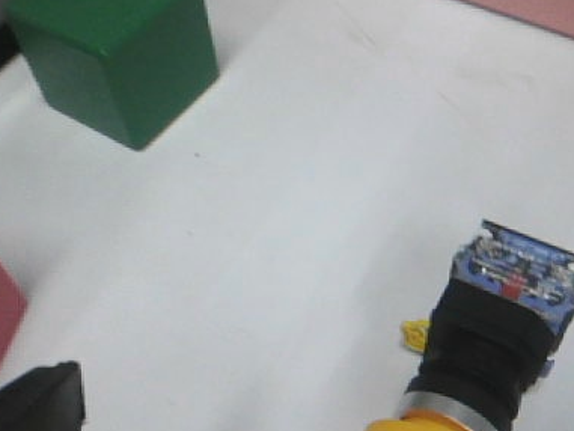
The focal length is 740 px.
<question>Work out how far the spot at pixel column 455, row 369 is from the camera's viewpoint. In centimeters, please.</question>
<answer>~19.3 cm.</answer>
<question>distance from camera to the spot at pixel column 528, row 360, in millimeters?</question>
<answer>~194 mm.</answer>
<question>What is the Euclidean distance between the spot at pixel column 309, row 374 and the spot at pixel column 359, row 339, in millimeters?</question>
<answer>~20 mm.</answer>
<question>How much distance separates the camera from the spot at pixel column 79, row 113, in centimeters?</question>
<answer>~29.3 cm.</answer>
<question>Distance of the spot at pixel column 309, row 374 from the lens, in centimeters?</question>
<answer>~22.8 cm.</answer>
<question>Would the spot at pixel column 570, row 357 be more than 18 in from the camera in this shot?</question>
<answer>No.</answer>
